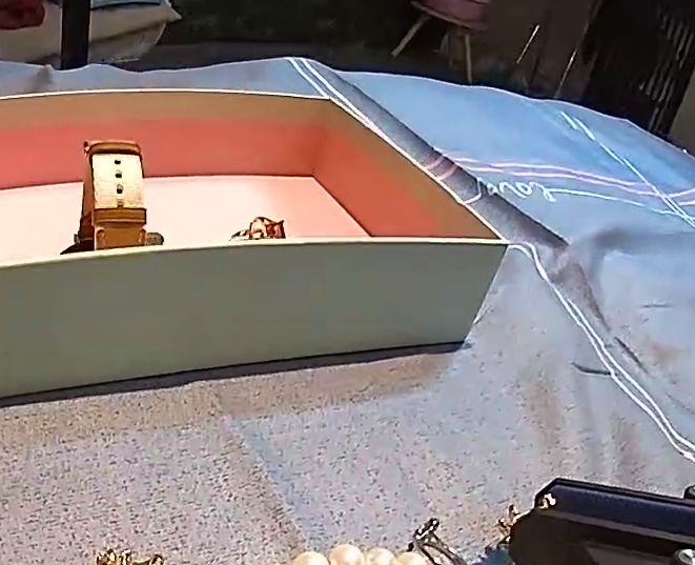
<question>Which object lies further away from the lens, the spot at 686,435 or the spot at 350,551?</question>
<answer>spot at 686,435</answer>
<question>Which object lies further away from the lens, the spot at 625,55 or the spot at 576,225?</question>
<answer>spot at 625,55</answer>
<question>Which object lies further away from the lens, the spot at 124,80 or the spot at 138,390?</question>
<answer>spot at 124,80</answer>
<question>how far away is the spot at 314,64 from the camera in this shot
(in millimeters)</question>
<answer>544</answer>
